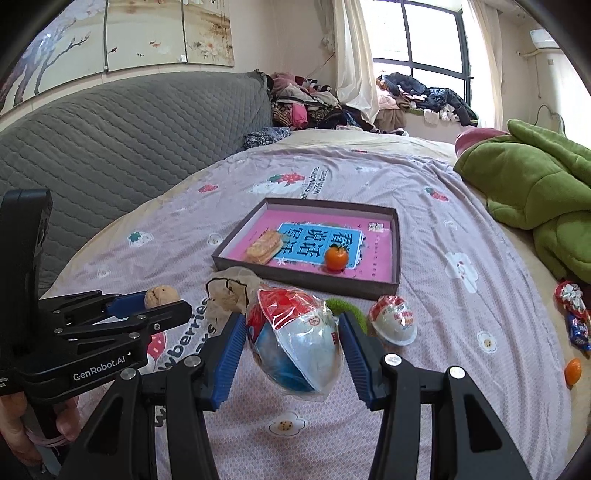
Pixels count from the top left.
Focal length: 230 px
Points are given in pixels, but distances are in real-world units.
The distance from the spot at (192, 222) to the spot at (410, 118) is 2731 millimeters.
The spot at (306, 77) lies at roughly 2017 millimeters from the camera.
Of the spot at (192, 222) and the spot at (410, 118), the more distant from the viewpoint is the spot at (410, 118).
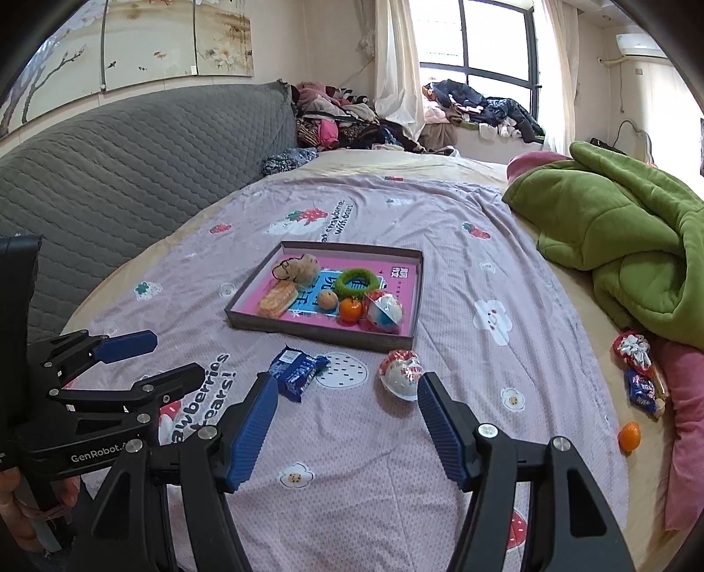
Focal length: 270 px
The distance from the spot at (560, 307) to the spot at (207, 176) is 1275 millimeters.
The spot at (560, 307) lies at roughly 387 millimeters from the camera.
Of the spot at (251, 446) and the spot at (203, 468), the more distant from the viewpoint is the spot at (251, 446).
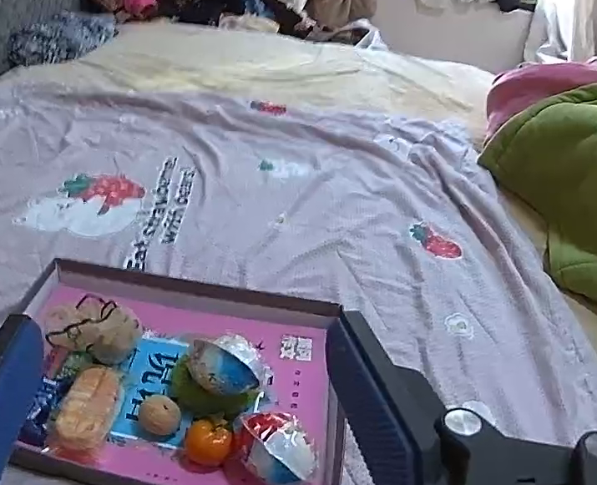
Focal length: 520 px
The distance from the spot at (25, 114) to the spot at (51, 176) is 245 millimeters.
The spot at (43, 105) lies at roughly 866 millimeters from the camera.
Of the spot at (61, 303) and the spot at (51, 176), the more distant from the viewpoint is the spot at (51, 176).
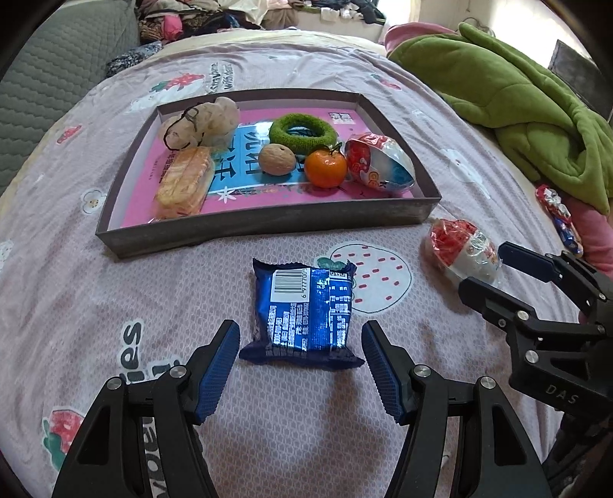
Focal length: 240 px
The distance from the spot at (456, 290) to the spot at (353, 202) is 114 millimeters.
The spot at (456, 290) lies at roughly 168 millimeters from the camera.
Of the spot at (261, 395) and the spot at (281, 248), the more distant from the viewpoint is the spot at (281, 248).
